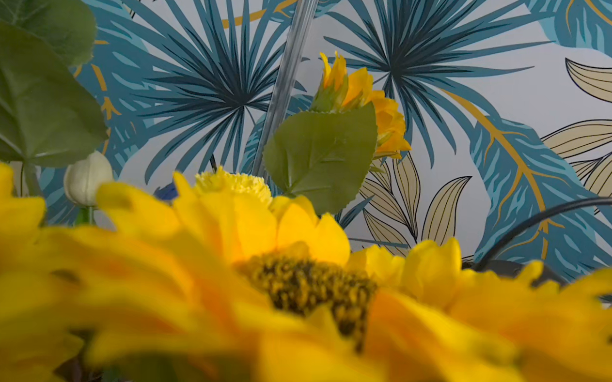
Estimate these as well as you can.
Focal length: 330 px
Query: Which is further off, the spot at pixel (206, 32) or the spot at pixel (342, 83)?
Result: the spot at pixel (206, 32)
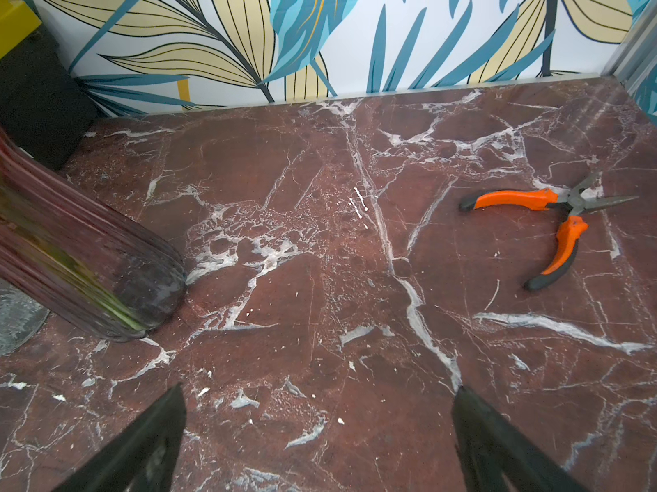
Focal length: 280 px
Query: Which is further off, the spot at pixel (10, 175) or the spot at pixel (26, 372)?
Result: the spot at pixel (26, 372)
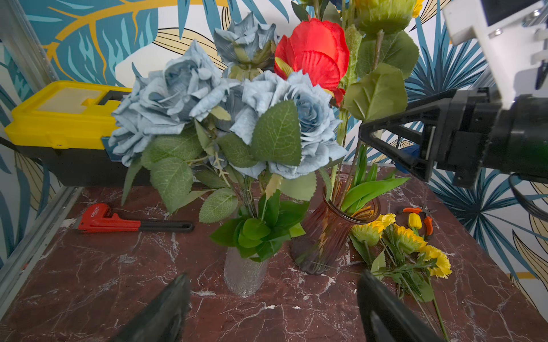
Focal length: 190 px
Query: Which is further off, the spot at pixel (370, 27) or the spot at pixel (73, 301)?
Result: the spot at pixel (73, 301)
